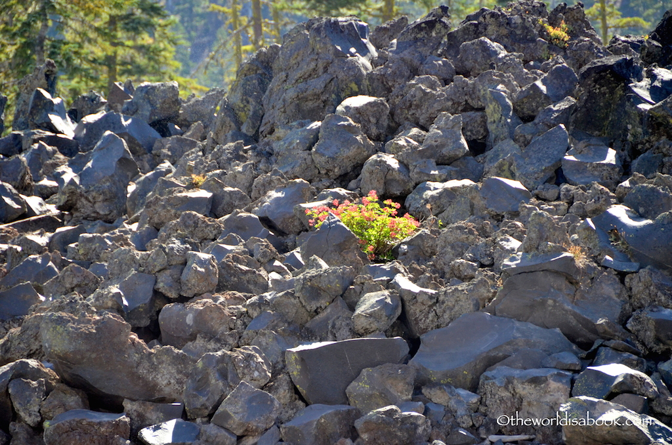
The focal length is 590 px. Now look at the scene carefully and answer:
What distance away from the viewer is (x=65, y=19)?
24.2 meters

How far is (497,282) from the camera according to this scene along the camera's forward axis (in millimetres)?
6688

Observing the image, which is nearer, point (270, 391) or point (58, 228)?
point (270, 391)

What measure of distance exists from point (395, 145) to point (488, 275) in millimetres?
4251

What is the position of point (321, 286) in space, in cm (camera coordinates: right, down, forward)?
(-16, 73, 673)

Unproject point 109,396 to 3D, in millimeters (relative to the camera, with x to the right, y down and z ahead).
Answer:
(-2277, 1755, 5910)

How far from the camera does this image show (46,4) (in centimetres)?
2161

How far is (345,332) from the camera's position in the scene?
6.41 m

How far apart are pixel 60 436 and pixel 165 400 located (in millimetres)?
1028

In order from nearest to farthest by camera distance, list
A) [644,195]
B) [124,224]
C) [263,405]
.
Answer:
[263,405] → [644,195] → [124,224]

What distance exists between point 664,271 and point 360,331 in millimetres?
3477

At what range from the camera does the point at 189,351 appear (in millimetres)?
6414

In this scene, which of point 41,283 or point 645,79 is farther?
point 645,79

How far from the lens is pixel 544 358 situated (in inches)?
228

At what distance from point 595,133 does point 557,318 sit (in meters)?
4.90

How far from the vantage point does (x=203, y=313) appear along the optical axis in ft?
22.1

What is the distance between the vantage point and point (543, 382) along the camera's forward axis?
5.41 m

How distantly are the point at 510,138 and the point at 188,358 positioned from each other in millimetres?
6940

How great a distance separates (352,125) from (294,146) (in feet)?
4.06

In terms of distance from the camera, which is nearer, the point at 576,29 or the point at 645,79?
the point at 645,79

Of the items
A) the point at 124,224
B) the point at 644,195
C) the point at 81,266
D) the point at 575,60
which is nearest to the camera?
the point at 644,195

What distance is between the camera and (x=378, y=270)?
7.23 meters

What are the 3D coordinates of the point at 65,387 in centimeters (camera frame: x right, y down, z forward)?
(-270, 164, 584)
